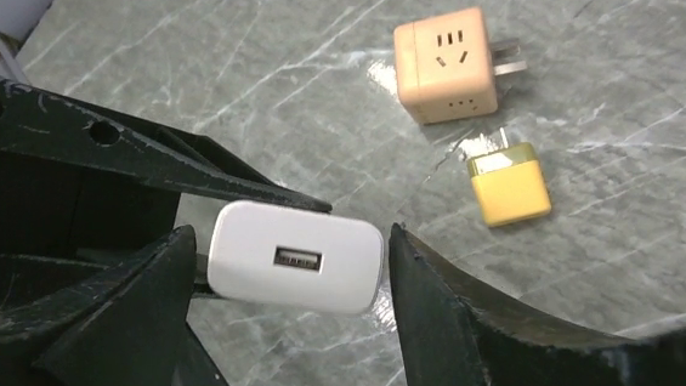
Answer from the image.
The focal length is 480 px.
1. Ranking the objects by how close they appear to the image's bottom edge, closest first, does the yellow adapter rank above the orange socket cube located at x=443, y=68?
(A) no (B) yes
B
2. If the next step is backing off from the orange socket cube located at x=443, y=68, which way, right or left in the camera image, should the gripper head?
(A) left (B) right
A
3. If this photo were cropped to just its right half, would most of the yellow adapter survive the crop?
(A) yes (B) no
A
